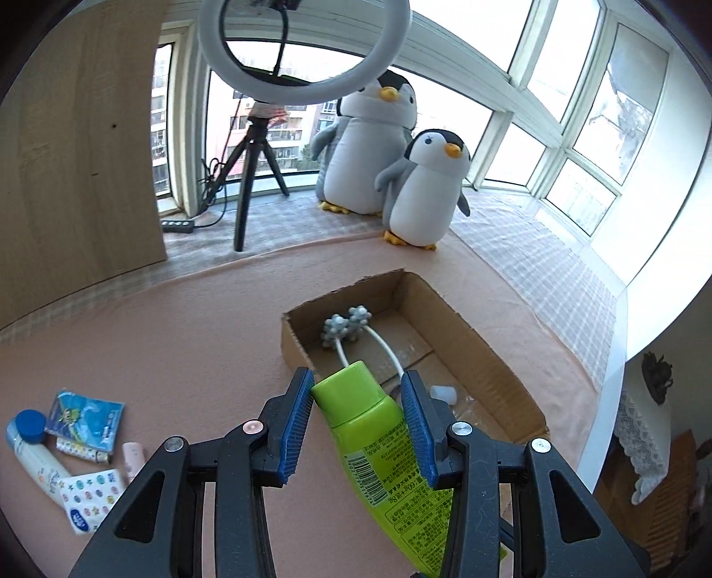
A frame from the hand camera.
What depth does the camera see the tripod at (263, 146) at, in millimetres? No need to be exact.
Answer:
I'd estimate 336 millimeters.
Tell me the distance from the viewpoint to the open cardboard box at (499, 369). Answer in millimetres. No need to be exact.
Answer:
253 millimeters from the camera.
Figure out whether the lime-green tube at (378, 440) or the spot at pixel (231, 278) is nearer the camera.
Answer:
The lime-green tube at (378, 440), it seems.
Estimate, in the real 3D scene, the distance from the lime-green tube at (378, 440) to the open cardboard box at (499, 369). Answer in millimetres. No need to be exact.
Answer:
That's roughly 210 millimeters.
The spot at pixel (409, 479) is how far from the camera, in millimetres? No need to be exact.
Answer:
Roughly 92 millimeters from the viewpoint.
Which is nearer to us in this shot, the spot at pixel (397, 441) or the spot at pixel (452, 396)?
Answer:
The spot at pixel (397, 441), it seems.
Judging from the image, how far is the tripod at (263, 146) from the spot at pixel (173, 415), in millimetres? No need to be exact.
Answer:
~359 millimeters
